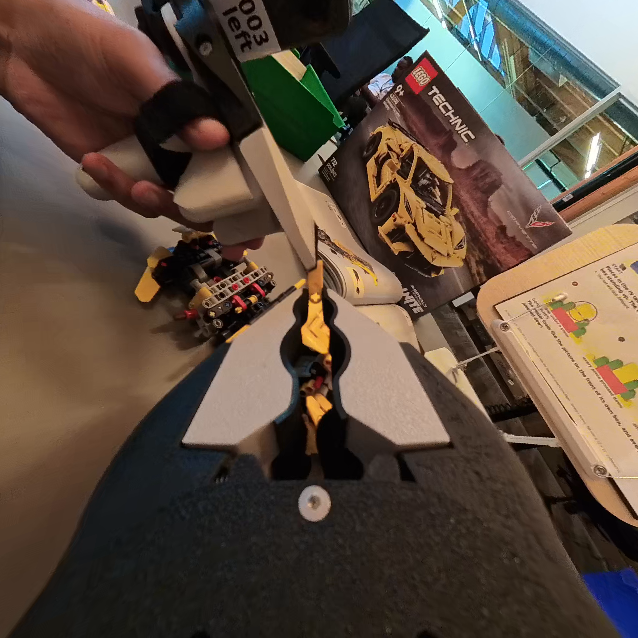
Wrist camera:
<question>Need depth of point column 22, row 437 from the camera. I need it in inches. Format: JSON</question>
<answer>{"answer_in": 4.8}</answer>
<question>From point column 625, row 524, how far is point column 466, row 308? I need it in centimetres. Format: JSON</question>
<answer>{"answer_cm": 266.3}</answer>
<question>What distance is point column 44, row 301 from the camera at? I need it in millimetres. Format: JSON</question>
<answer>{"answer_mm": 151}</answer>
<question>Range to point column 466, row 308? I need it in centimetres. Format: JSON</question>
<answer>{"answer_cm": 383.0}</answer>
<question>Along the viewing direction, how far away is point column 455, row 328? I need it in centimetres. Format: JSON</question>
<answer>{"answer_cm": 342.1}</answer>
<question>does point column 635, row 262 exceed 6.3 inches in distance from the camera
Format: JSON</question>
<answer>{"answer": true}</answer>
